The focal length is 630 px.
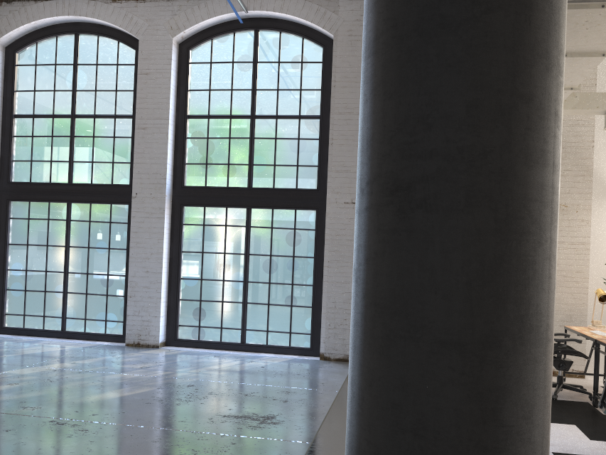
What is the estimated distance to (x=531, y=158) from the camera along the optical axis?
4.88ft

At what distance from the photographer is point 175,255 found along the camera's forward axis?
981cm

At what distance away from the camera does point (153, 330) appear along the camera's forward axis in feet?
31.3

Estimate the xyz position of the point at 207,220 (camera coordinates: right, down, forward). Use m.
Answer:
(-1.49, -0.10, 9.82)

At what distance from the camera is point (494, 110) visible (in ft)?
4.80

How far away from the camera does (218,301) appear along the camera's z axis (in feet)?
31.9

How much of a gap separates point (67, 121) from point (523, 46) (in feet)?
32.5

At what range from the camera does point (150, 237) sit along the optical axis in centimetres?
962

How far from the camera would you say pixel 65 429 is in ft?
16.7

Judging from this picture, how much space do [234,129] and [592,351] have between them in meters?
5.93

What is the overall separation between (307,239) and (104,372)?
3552 millimetres

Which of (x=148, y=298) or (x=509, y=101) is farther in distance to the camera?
(x=148, y=298)

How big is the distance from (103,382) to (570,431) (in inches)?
189

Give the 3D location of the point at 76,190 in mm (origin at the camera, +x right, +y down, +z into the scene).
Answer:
(-3657, -588, 10150)

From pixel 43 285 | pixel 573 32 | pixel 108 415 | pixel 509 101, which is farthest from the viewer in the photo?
pixel 43 285

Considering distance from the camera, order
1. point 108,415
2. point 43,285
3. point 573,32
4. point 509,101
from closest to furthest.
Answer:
point 509,101 < point 573,32 < point 108,415 < point 43,285

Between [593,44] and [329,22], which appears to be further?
[329,22]

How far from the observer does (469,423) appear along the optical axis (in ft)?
4.69

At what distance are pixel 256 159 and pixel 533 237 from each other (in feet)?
27.6

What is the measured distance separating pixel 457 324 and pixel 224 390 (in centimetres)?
568

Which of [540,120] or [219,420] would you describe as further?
[219,420]

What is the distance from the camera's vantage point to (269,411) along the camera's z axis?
597cm

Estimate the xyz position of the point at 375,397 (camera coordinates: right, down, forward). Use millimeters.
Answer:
(178, 416, 1534)
